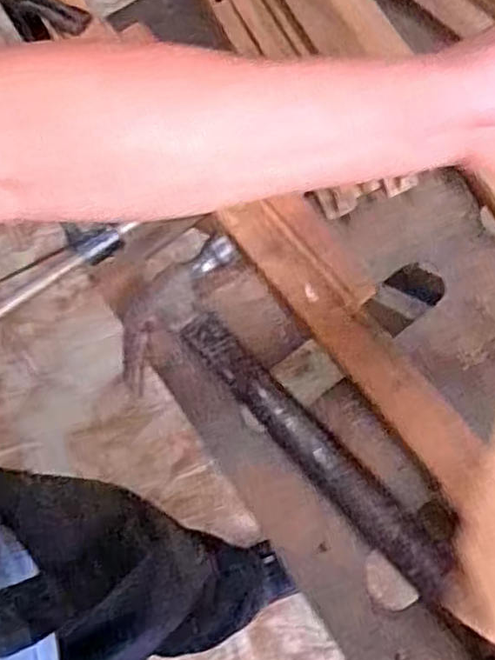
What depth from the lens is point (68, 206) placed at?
34.1 centimetres

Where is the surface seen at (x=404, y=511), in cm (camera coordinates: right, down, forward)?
(10.6, 11.8, 43.6)

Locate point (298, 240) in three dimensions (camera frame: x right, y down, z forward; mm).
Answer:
(42, -72, 505)

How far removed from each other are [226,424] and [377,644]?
17.8cm

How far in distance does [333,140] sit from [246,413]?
247 millimetres

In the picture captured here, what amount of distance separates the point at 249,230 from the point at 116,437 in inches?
38.29

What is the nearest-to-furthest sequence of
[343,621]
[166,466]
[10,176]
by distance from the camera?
1. [10,176]
2. [343,621]
3. [166,466]

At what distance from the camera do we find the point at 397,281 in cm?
51.5

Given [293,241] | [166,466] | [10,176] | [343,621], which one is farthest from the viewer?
[166,466]

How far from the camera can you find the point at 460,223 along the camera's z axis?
0.518 metres

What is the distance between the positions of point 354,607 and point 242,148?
0.316m

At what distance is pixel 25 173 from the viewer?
12.71 inches

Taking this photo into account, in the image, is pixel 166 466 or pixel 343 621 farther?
pixel 166 466

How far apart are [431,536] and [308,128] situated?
0.915 feet

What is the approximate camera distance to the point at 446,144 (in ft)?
0.983

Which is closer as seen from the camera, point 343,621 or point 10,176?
point 10,176

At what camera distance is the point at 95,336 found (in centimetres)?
149.0

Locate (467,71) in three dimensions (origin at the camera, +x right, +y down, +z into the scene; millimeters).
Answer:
(103, -121, 278)

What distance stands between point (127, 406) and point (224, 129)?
1.134 meters

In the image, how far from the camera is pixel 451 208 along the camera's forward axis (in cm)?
52.5

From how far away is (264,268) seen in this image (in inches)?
19.50

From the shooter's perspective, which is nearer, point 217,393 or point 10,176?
point 10,176

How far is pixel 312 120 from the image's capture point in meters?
0.302
